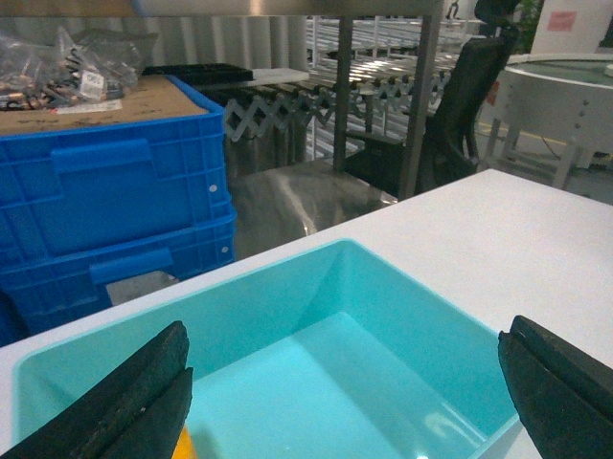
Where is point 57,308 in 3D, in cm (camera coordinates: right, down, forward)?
(-35.1, 9.5, 52.7)

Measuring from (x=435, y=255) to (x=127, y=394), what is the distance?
22.99 inches

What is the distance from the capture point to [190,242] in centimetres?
57.6

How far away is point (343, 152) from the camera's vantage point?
1528mm

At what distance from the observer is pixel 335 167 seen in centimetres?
157.5

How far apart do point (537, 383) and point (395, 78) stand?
2.01m

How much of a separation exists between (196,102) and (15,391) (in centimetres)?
47.6

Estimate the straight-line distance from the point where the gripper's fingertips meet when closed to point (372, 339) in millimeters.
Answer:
348

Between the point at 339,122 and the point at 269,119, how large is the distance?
0.30 metres

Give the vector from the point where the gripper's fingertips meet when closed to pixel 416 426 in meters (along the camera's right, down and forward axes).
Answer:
(0.082, 0.145, 0.245)

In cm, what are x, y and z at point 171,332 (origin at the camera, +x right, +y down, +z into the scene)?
(-3.4, 2.2, 9.3)

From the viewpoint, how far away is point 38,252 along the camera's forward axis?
1.592 ft

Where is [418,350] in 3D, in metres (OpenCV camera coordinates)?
(0.102, 0.110, 0.382)

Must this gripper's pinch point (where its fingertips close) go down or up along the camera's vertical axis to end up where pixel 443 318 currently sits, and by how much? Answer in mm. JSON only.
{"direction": "down", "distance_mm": 48}

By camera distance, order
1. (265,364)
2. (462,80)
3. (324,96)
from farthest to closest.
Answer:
(324,96) > (462,80) > (265,364)

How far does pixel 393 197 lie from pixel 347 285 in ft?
3.29

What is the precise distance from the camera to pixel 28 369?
279mm

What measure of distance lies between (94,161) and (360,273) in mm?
337

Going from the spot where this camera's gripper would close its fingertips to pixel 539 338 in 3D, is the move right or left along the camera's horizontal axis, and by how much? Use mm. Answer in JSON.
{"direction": "right", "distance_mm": 43}

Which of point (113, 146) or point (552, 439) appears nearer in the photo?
point (552, 439)

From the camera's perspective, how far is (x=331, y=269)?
43.3 centimetres

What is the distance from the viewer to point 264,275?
38.4 centimetres

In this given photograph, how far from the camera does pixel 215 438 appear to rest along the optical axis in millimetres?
334

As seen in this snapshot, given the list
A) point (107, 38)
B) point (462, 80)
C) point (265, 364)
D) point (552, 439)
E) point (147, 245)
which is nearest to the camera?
point (552, 439)

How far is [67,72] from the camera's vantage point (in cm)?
61.8

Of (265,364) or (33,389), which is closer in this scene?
(33,389)

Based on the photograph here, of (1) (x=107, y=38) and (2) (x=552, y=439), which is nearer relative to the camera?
(2) (x=552, y=439)
